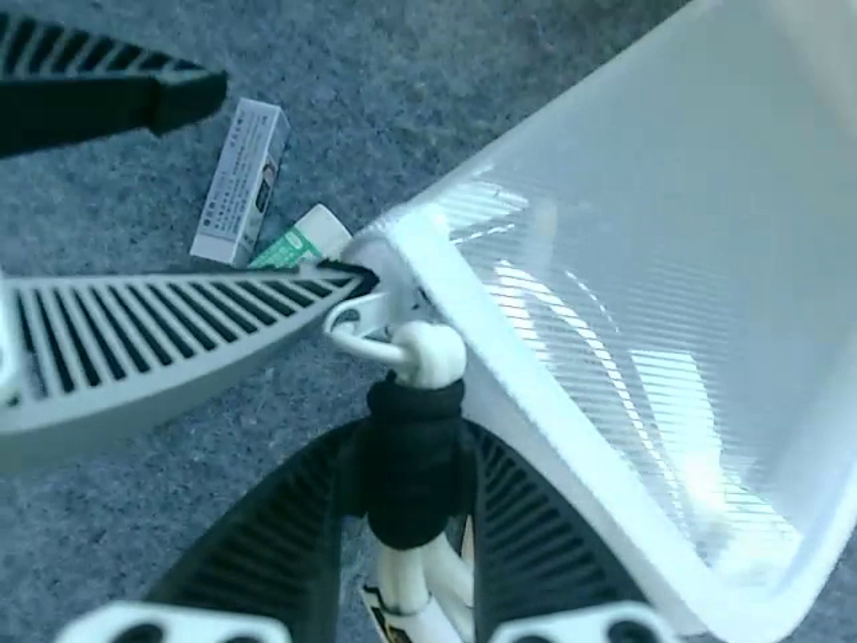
Need the eraser located at column 241, row 181's length. Report lengths in centimeters. Answer in JSON. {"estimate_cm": 6.1}
What is the depth value of the eraser located at column 241, row 181 in centimeters? Answer in JSON. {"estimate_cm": 21.5}
